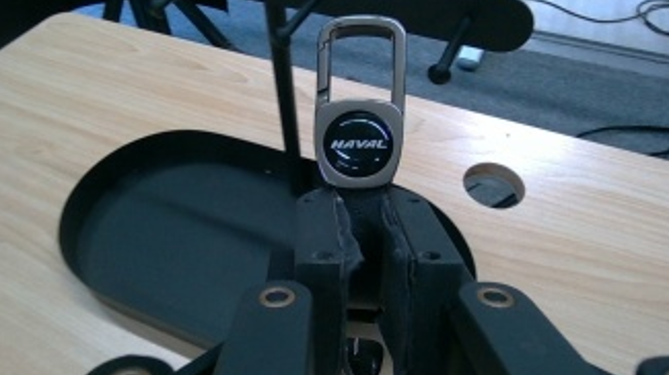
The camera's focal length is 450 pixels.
**Question:** width of the round dark HAVAL badge @ <359, 143>?
**Answer:** Edge to edge, the round dark HAVAL badge @ <359, 143> spans 0.6 inches.

**Question:** please estimate depth for the round dark HAVAL badge @ <359, 143>
**Answer:** The photo places the round dark HAVAL badge @ <359, 143> at a depth of 4.3 inches.

